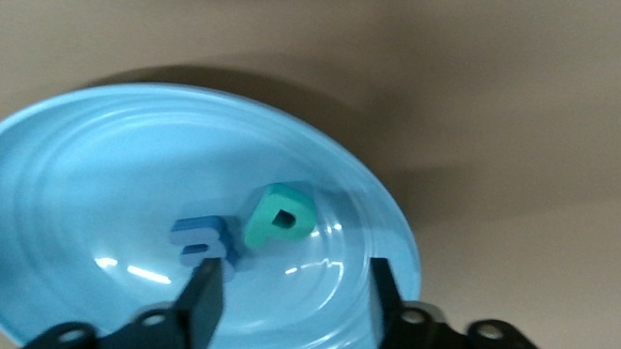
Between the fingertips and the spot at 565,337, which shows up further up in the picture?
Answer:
The fingertips
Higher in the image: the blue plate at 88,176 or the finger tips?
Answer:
The blue plate at 88,176
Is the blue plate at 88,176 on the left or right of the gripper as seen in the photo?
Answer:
Left
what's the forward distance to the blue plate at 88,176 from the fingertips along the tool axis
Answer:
0.6 in
